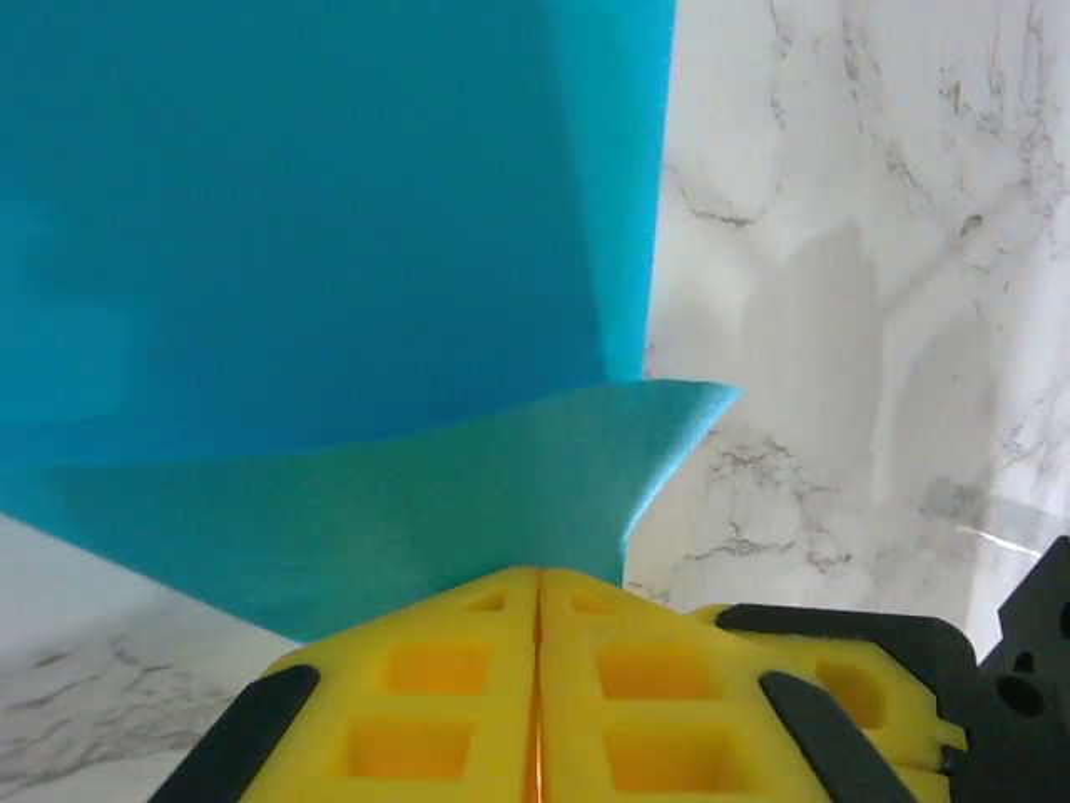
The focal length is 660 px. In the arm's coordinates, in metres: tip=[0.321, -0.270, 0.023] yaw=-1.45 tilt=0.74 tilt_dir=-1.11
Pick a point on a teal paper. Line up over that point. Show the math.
Teal paper: at (306, 544)
Spot straight below the gripper: (492, 570)
Gap right in the picture ≈ -0.029 m
Gap up in the picture ≈ 0.016 m
Picture right, in the arm's axes = (cos(yaw), sin(yaw)) = (cos(-1.45), sin(-1.45)) = (0.121, -0.993)
Picture up, in the arm's axes = (-sin(yaw), cos(yaw)) = (0.993, 0.121)
Move = gap right × picture right + gap up × picture up = -0.029 × (0.121, -0.993) + 0.016 × (0.993, 0.121) = (0.012, 0.031) m
New position = tip + move = (0.321, -0.270) + (0.012, 0.031) = (0.333, -0.239) m
Length of the move = √(0.012² + 0.031²) = 0.033 m
Lined up already (within 0.02 m)? 0.033 ≥ 0.02, so no
